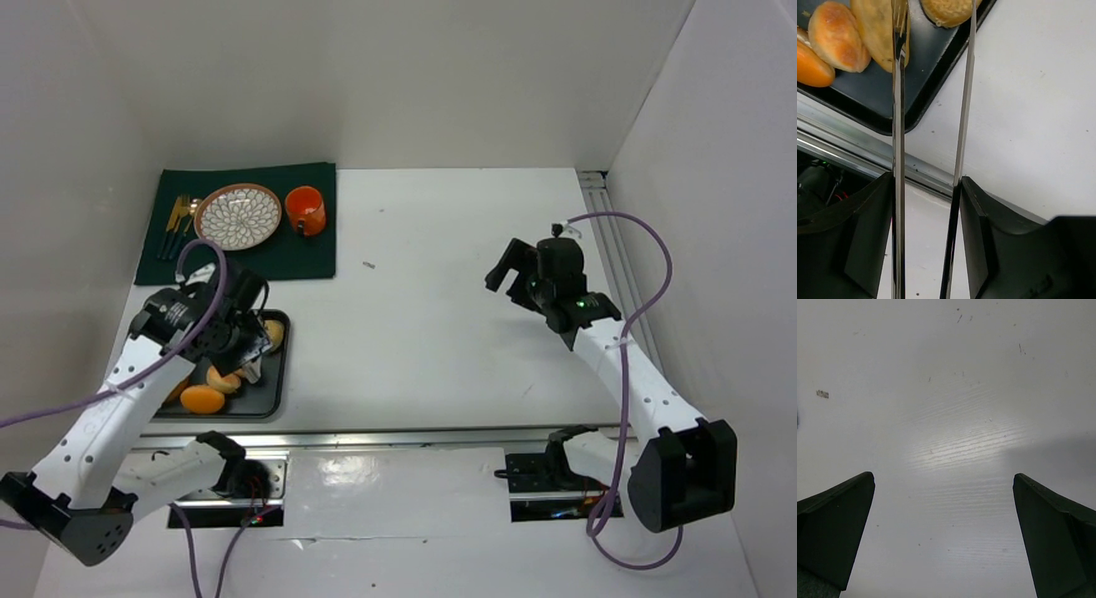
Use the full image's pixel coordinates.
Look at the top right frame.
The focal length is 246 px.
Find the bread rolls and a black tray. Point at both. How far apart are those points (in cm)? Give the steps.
Bread rolls: at (836, 37), depth ≈ 22.3 cm
Black tray: at (942, 68), depth ≈ 28.9 cm
Offset in the image plane ≈ 9.9 cm
Depth offset = 28.9 − 22.3 = 6.6 cm
Distance = √(offset in the image plane² + depth offset²) = √(9.9² + 6.6²) = 11.9 cm
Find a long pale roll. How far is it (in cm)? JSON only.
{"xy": [877, 31], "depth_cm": 22.5}
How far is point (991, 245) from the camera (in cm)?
6.5
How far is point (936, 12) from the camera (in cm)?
24.5
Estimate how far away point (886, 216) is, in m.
0.129
